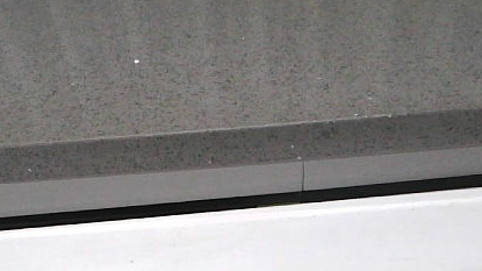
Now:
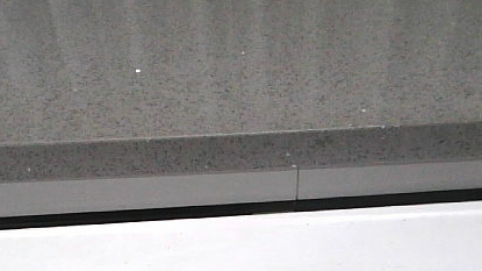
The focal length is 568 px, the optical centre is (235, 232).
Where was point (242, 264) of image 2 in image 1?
[248, 260]
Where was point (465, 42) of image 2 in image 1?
[473, 20]
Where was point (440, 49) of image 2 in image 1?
[447, 28]
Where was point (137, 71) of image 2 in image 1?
[136, 62]
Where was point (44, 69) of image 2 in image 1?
[41, 62]
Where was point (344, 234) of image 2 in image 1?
[351, 225]
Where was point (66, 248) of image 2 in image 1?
[71, 248]
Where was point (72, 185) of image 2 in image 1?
[74, 184]
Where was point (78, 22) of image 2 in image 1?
[73, 9]
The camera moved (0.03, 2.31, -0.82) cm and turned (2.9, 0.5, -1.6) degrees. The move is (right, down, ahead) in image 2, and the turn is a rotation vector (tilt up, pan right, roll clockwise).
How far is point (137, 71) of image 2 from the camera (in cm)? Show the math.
In image 1: (136, 62)
Lens distortion: small
Without the rotation = (136, 62) rotated by (-2.9, -0.5, 1.6) degrees = (137, 90)
Disparity in y = 90 - 71 = 19 px
Pixels from centre = 90 - 232 = -142 px
Depth = (focal length * move down - pixels from centre * move ahead) / disparity = (568 * 2.31 - (-142) * (-0.82)) / 19 = (1312.08 - 116.44) / 19 = 1195.64 / 19 = 62.9 cm
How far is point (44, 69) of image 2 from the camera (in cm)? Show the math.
In image 1: (41, 62)
Lens distortion: small
Without the rotation = (41, 62) rotated by (-2.9, -0.5, 1.6) degrees = (43, 87)
Disparity in y = 87 - 69 = 18 px
Pixels from centre = 87 - 232 = -145 px
Depth = (focal length * move down - pixels from centre * move ahead) / disparity = (568 * 2.31 - (-145) * (-0.82)) / 18 = (1312.08 - 118.9) / 18 = 1193.18 / 18 = 66.3 cm
